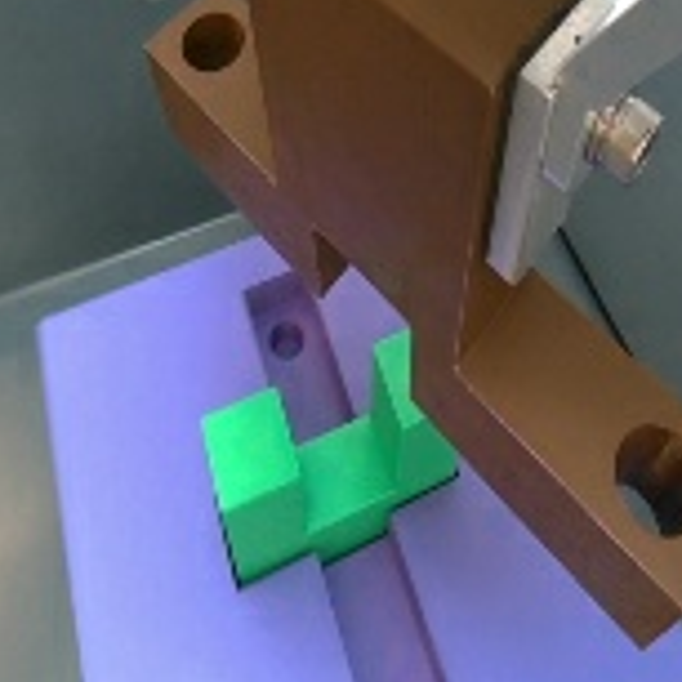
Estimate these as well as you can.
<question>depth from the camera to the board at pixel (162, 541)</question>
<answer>The board at pixel (162, 541) sits 303 mm from the camera.</answer>
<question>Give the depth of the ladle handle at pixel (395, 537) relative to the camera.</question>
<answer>I don't see any ladle handle in this image.</answer>
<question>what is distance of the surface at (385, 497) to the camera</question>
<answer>The camera is separated from the surface at (385, 497) by 302 mm.</answer>
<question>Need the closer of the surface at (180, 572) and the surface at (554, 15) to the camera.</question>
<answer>From the camera's viewpoint, the closer of the surface at (180, 572) and the surface at (554, 15) is the surface at (554, 15).</answer>
